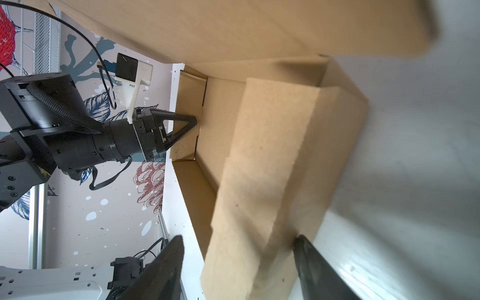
### Relative to the gripper, where exactly is the box @ x=275, y=103: left/right, above/below, ahead/behind? Round it.
2 cm right / 7 cm up / 2 cm forward

